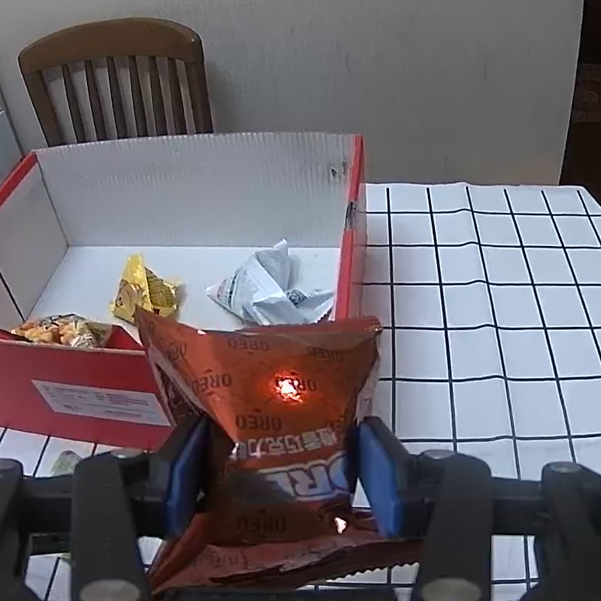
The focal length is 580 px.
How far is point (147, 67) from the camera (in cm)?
109.1
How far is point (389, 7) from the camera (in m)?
1.013
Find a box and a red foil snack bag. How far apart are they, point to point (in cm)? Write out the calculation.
Box: pixel (194, 204), depth ≈ 46.2 cm
Red foil snack bag: pixel (280, 390), depth ≈ 12.9 cm
Gap across the image ≈ 11.8 cm
Depth gap = 46.2 - 12.9 = 33.3 cm
Total distance = √(gap across the image² + depth gap²) = √(11.8² + 33.3²) = 35.3 cm
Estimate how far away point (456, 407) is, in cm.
34.9
